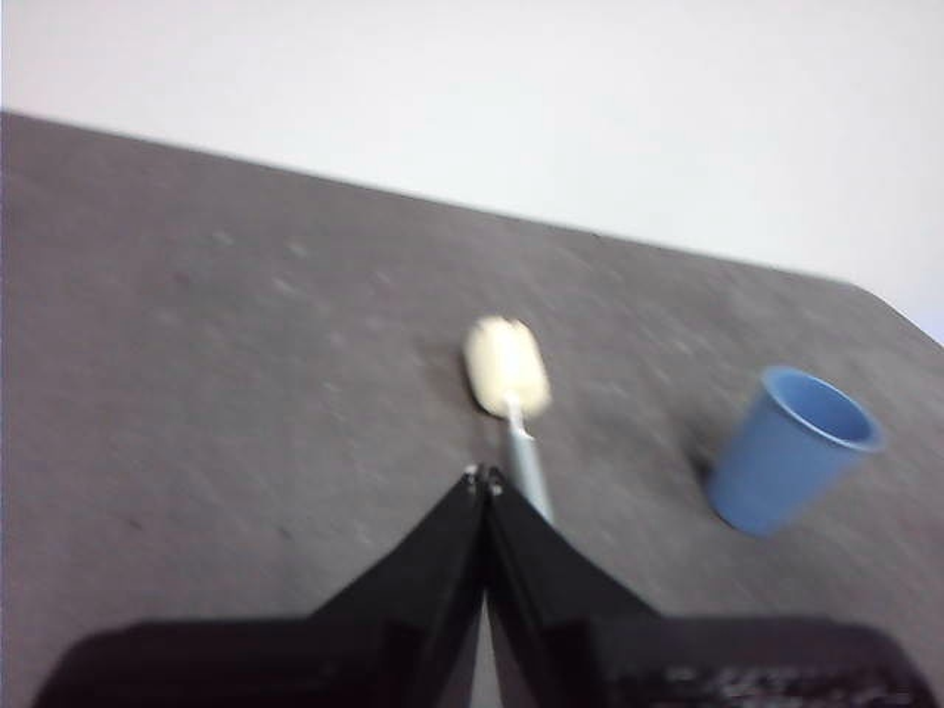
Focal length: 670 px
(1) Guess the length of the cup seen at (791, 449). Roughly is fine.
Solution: Looks like 12 cm.
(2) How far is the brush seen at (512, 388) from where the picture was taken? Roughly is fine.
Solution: Around 48 cm.
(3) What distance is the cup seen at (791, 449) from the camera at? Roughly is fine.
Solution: It's roughly 44 cm from the lens.
